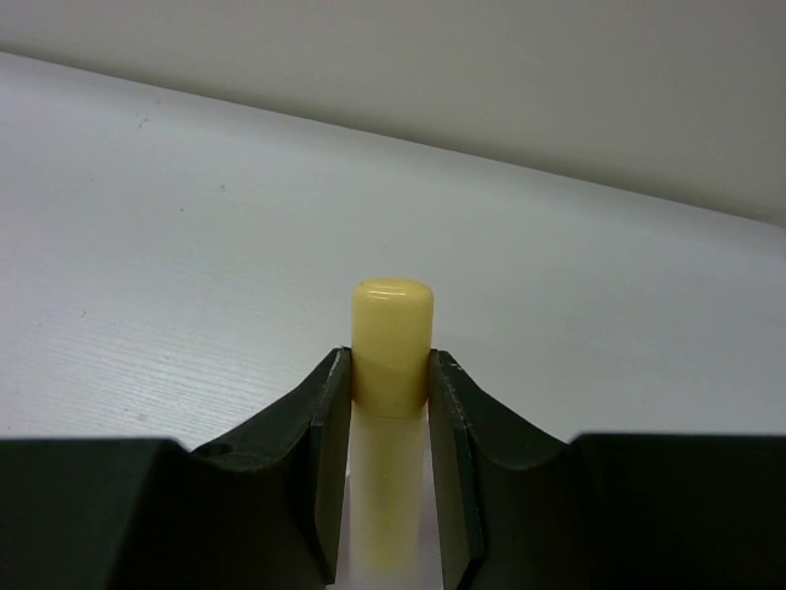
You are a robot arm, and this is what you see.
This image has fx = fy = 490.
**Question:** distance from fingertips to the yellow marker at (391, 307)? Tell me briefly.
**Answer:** Measured at the fingertips, my distance to the yellow marker at (391, 307) is 28 millimetres.

